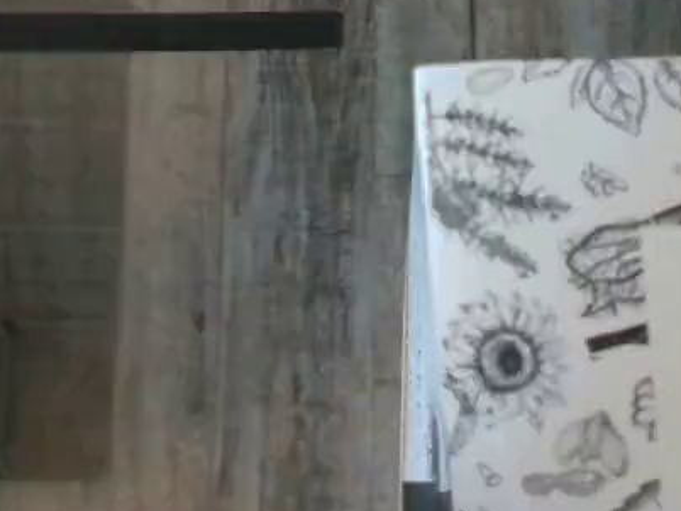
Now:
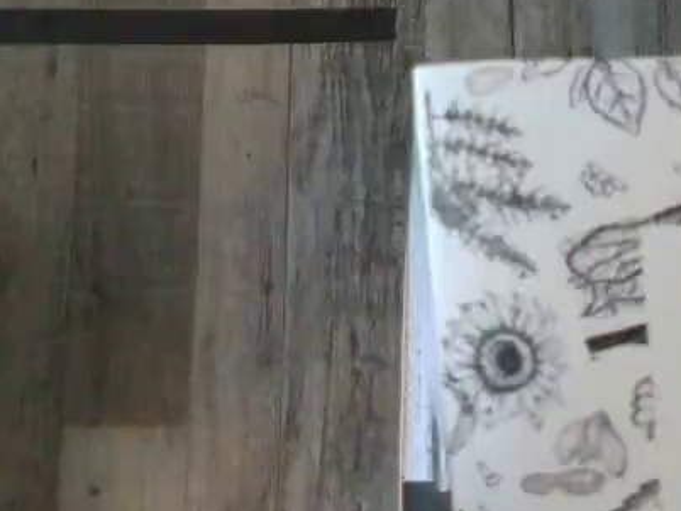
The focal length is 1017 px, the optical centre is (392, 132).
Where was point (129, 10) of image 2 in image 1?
[47, 14]
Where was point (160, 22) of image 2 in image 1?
[81, 27]
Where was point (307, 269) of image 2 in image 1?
[244, 302]
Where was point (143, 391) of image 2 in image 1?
[58, 440]
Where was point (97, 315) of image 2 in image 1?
[7, 354]
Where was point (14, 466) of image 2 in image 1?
out of view
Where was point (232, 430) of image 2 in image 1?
[158, 483]
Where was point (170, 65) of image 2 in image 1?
[92, 74]
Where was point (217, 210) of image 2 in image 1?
[144, 236]
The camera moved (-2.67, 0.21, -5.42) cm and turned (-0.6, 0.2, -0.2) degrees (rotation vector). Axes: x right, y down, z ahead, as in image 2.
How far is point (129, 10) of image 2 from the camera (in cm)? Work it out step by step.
Same point in image 1: (47, 14)
Lens distortion: small
With the camera's turn undone = (47, 14) rotated by (0.6, -0.2, 0.2) degrees = (43, 2)
Parallax in x = 43 - 129 = -86 px
Pixels from centre = 43 - 392 = -349 px
Depth = (focal length × move right - pixels from centre × move ahead) / parallax = (1017 × (-2.67) - (-349) × (-5.42)) / (-86) = (-2715.39 - 1891.58) / (-86) = -4606.97 / (-86) = 53.6 cm
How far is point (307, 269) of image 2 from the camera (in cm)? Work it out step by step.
Same point in image 1: (244, 302)
Lens distortion: small
With the camera's turn undone = (244, 302) rotated by (0.6, -0.2, 0.2) degrees = (240, 291)
Parallax in x = 240 - 307 = -67 px
Pixels from centre = 240 - 392 = -152 px
Depth = (focal length × move right - pixels from centre × move ahead) / parallax = (1017 × (-2.67) - (-152) × (-5.42)) / (-67) = (-2715.39 - 823.84) / (-67) = -3539.23 / (-67) = 52.8 cm
